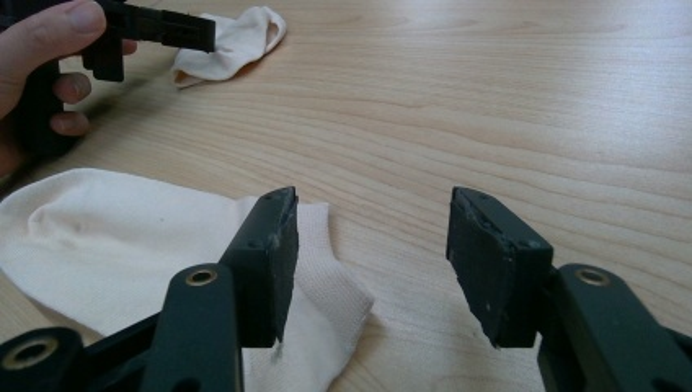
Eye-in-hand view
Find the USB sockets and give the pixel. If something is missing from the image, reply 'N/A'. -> N/A
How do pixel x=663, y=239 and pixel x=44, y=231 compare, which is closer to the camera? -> pixel x=663, y=239
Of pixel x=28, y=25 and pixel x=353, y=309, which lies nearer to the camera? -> pixel x=353, y=309
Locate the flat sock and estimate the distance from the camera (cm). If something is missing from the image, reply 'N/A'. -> x=123, y=245, 17 centimetres
